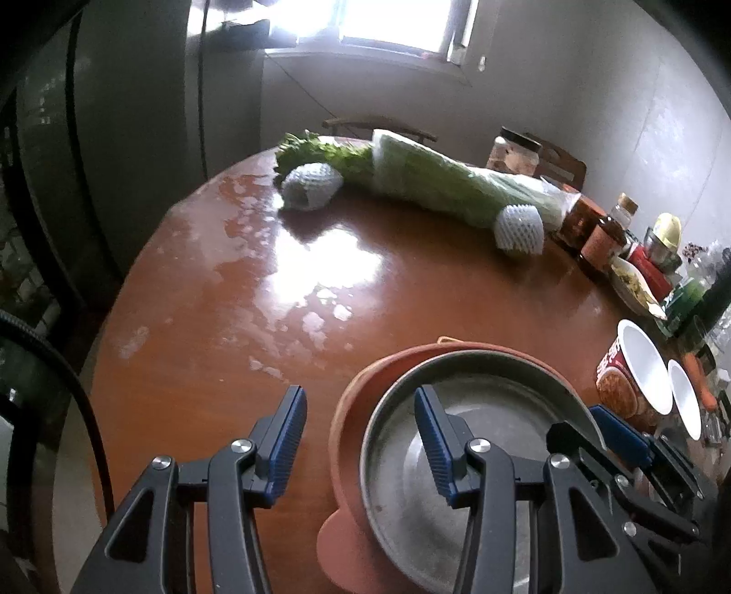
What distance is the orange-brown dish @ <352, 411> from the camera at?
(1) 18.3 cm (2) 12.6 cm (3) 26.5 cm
2
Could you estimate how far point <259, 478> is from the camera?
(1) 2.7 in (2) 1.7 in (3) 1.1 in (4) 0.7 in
1
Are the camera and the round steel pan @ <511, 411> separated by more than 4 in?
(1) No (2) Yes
2
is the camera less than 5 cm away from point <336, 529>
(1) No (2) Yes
1
